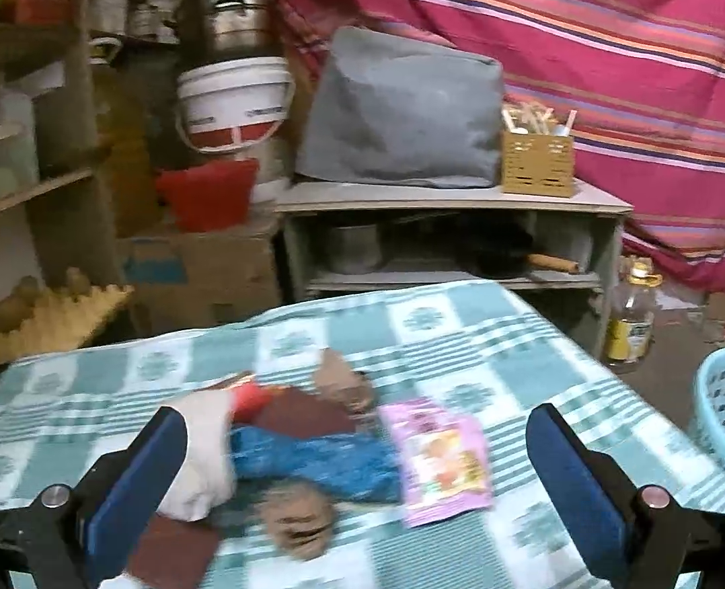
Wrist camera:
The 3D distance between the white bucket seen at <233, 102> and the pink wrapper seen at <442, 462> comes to 36.4 inches.
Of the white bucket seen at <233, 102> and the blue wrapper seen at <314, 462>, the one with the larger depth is the white bucket.
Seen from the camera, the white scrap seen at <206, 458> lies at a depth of 9.4 inches.
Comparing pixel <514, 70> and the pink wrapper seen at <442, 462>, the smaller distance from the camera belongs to the pink wrapper seen at <442, 462>.
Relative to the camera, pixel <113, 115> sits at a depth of 30.1 inches.
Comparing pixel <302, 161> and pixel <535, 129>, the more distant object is pixel <302, 161>.
